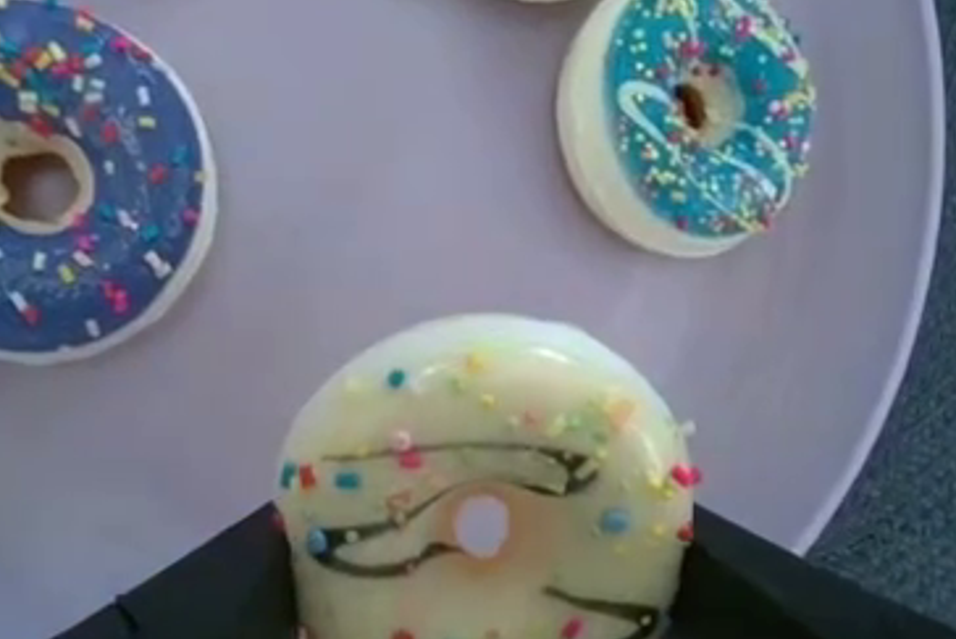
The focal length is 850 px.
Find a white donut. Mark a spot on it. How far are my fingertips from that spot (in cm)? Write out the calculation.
Where the fingertips would meet: at (484, 542), depth ≈ 11.0 cm
White donut: at (489, 414), depth ≈ 9.0 cm
Ahead = object depth - fingertip depth = 9.0 - 11.0 = -2.0 cm
Right of the fingertips ≈ -0.1 cm
Down from the fingertips ≈ -1.7 cm
Straight-line distance = sqrt(ahead^2 + right^2 + down^2) = sqrt((-2.0)^2 + (-0.1)^2 + (-1.7)^2) = 2.6 cm
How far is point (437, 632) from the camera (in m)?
0.10
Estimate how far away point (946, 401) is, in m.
0.19
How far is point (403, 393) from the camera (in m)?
0.09
